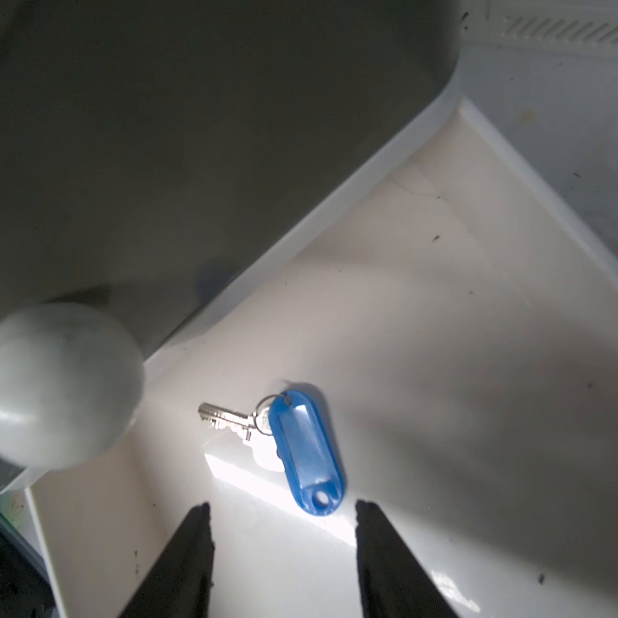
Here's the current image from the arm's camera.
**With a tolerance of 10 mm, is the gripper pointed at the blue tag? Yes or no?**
no

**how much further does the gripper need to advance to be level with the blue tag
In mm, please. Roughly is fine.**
approx. 43 mm

